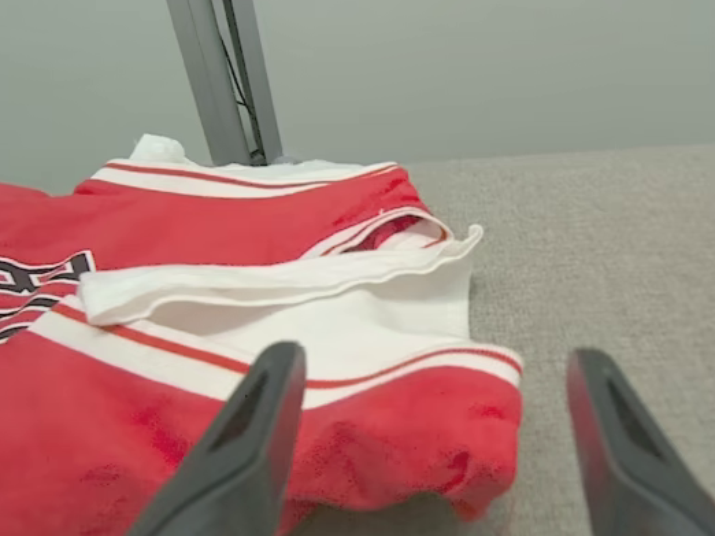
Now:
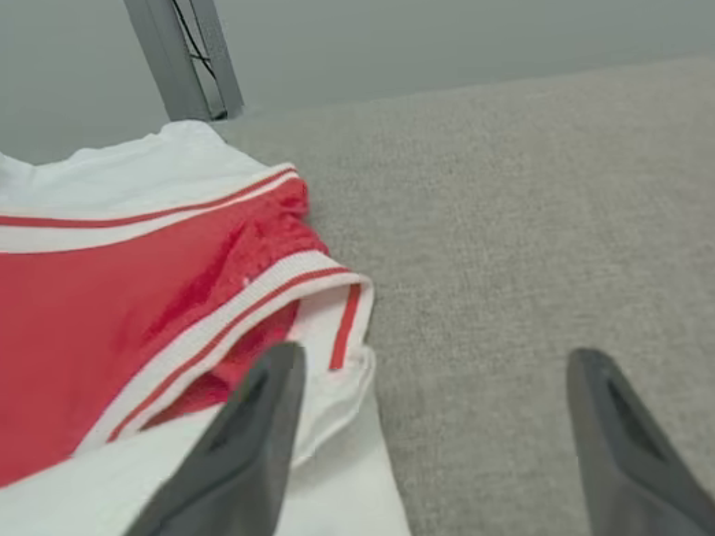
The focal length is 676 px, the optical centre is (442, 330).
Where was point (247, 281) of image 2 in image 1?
moved
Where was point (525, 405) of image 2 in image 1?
[541, 457]
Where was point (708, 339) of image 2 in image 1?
[704, 410]
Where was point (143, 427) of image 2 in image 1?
hidden
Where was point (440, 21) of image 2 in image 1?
[471, 86]
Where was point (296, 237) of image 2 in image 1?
moved
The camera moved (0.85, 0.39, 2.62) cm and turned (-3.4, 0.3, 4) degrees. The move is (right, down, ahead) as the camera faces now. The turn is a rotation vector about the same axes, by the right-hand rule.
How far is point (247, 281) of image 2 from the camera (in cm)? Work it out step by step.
In image 1: it moved, so can't triangulate
Depth by eye ≈ 18.5 cm
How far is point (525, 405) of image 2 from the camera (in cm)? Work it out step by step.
In image 1: (541, 457)
Lens distortion: small
Corrected for the turn = (541, 457) rotated by (3.4, -0.3, -4) degrees = (544, 409)
Disparity in x = 544 - 525 = 19 px
Pixels from centre = 544 - 442 = 102 px
Depth = (focal length * move right - pixels from centre * move ahead) / disparity = (676 * 0.85 - 102 * 2.62) / 19 = (574.6 - 267.24) / 19 = 307.36 / 19 = 16.2 cm
